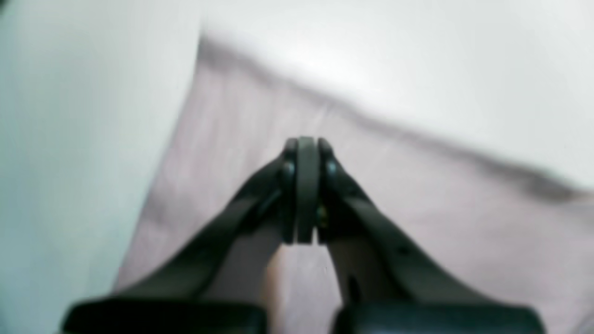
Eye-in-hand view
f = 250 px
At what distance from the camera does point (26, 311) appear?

13 cm.

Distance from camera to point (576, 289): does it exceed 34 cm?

No.

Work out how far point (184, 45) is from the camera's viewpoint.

17 cm.

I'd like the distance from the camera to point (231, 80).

17 cm.

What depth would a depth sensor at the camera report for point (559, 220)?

20 cm.

